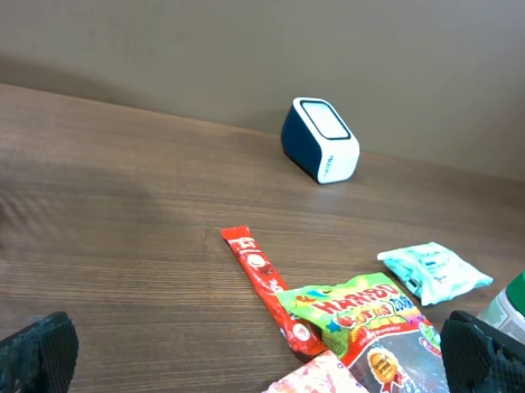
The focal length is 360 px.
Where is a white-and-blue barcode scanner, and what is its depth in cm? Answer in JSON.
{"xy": [320, 143], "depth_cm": 52.0}
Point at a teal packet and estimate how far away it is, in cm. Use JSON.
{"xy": [432, 270], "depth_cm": 39.7}
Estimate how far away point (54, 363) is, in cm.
8.6
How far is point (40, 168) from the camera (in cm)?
38.8
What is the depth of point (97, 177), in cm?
40.5
